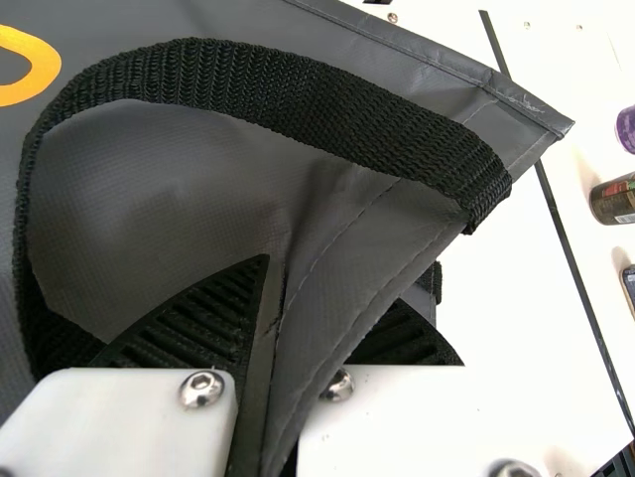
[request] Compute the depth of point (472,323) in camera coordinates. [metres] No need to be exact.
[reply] 0.42m
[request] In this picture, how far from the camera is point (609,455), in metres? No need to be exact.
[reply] 0.46m
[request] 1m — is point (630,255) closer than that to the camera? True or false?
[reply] True
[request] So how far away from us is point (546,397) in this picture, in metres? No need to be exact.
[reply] 0.44m
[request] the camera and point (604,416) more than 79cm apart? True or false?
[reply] False
